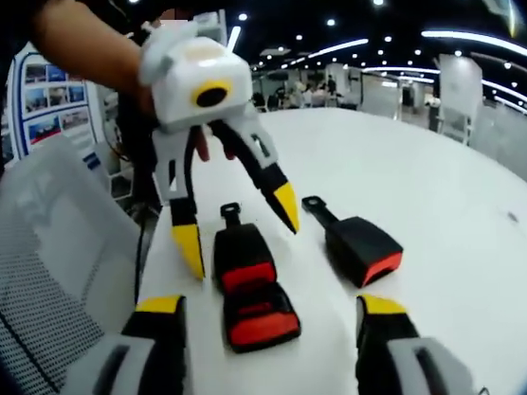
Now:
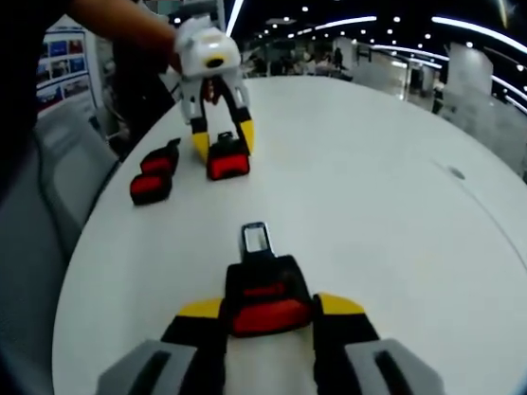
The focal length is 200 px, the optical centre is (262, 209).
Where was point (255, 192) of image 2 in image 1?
[406, 294]
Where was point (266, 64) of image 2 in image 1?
[264, 98]
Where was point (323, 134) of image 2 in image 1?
[406, 192]
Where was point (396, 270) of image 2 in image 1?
out of view
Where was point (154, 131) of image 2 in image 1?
hidden
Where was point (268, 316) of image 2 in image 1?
moved
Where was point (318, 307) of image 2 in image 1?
on the gripper
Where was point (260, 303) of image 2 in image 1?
on the gripper
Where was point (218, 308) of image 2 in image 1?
on the gripper
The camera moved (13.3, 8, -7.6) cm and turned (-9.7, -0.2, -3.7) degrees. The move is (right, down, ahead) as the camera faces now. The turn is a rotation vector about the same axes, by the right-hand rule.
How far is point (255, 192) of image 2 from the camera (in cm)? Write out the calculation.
In image 1: (406, 294)
Lens distortion: too large to triangulate
Estimated depth: about 21.9 cm
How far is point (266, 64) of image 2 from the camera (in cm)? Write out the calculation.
In image 1: (264, 98)
Lens distortion: too large to triangulate
Estimated depth: about 438.9 cm
